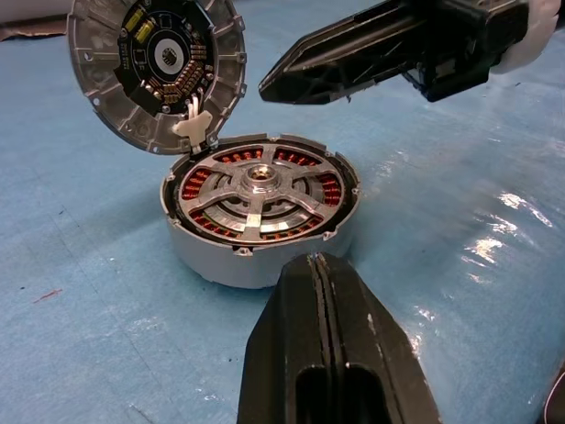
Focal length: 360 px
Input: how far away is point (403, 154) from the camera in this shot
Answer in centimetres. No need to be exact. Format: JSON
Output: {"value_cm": 26}
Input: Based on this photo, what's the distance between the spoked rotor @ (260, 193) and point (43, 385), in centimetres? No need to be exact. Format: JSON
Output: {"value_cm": 12}
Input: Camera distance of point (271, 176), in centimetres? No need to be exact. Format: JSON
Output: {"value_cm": 18}
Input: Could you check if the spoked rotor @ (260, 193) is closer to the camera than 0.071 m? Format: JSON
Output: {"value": false}
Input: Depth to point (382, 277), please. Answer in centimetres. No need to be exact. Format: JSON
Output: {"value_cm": 18}
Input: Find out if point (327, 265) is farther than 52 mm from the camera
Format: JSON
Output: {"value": true}
